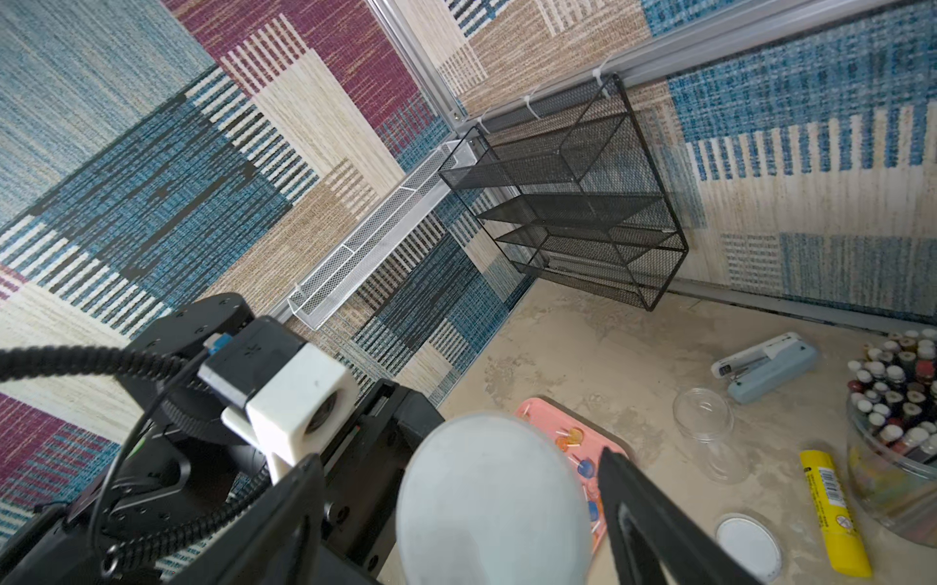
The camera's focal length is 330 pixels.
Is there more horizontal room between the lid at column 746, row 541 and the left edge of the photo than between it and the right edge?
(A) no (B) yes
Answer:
B
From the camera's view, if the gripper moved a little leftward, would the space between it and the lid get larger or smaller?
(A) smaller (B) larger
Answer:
B
